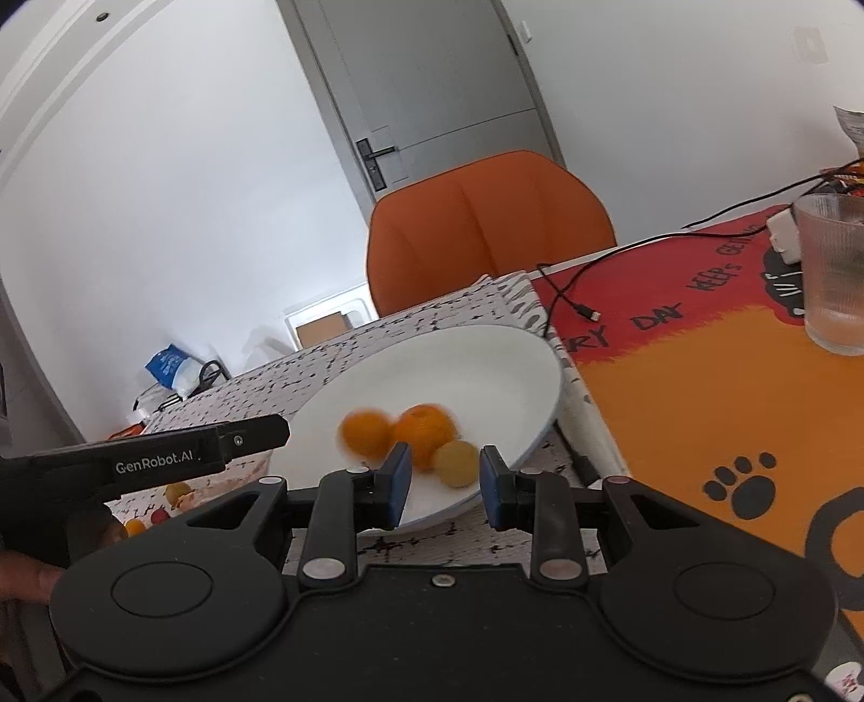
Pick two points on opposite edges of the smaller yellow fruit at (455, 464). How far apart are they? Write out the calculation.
True size ≈ 2.8 cm
Edge pixels: (455, 439), (455, 489)
Apparent size = 489 − 439 = 50 px
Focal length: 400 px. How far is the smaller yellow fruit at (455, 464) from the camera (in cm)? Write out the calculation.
Distance = focal length × true size / apparent size = 400 × 2.8 / 50 = 22.4 cm
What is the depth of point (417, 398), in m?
0.32
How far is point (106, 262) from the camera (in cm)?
158.7
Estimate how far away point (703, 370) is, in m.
0.24
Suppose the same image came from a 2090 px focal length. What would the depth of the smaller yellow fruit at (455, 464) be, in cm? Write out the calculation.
Distance = focal length × true size / apparent size = 2090 × 2.8 / 50 = 117.0 cm
